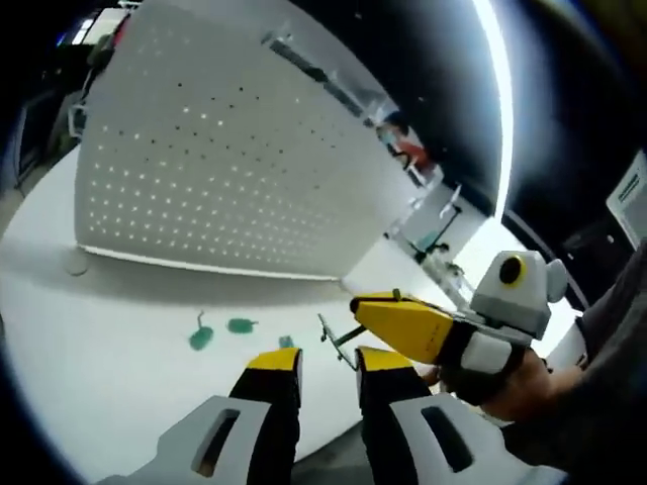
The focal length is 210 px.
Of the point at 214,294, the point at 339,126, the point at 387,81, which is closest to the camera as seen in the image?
the point at 339,126

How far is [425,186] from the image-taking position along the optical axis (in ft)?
15.006

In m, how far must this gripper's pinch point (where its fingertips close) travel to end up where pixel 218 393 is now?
0.214

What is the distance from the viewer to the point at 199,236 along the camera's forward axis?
31.4 cm

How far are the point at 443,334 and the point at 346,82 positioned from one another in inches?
132.47

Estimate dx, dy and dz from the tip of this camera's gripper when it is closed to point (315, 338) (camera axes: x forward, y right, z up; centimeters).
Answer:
(28.7, -1.9, -13.8)

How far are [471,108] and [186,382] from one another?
132.74 inches

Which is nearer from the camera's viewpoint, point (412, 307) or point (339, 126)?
point (412, 307)

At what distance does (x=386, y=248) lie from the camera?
156.2 cm

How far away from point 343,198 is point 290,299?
248 millimetres

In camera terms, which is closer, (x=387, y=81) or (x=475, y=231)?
(x=387, y=81)

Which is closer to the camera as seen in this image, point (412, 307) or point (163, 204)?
point (412, 307)

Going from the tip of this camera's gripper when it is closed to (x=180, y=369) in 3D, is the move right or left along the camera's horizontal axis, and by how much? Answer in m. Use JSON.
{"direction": "left", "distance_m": 0.186}

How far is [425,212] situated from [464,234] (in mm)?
1146

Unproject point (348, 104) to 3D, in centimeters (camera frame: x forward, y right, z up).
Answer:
(249.9, 30.3, 197.3)

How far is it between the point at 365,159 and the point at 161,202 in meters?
0.366

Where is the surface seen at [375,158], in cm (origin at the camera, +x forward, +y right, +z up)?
(40.5, 10.0, 18.1)

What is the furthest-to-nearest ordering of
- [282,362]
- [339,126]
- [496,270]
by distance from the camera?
[339,126], [496,270], [282,362]

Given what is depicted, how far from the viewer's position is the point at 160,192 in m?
0.226

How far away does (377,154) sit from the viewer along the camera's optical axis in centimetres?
40.1

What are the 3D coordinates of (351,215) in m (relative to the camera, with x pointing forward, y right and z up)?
(0.493, 0.058, 0.072)

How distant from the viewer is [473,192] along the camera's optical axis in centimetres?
420.5

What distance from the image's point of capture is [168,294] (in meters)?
0.269

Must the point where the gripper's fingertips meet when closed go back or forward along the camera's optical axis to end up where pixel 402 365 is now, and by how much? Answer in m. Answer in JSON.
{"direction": "back", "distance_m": 0.046}

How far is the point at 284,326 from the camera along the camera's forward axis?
0.387 meters

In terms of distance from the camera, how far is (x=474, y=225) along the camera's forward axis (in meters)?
4.284

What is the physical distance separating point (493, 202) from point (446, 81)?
321.6 cm
